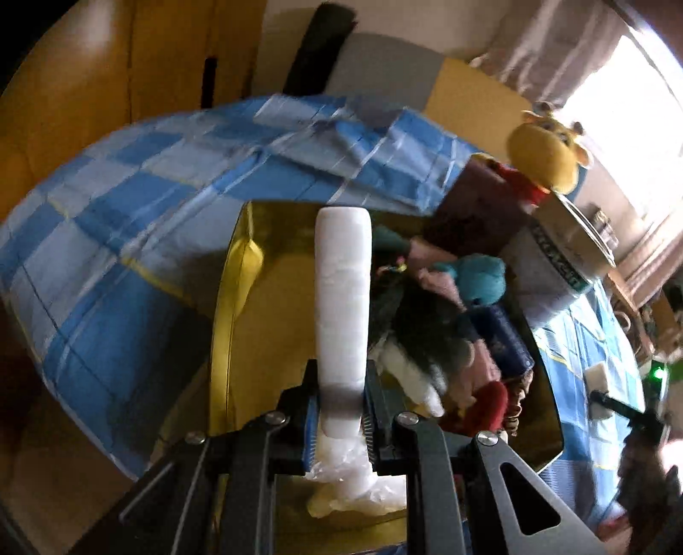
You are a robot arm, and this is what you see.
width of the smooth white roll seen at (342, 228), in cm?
1.8 centimetres

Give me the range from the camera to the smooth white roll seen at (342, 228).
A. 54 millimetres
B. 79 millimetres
B.

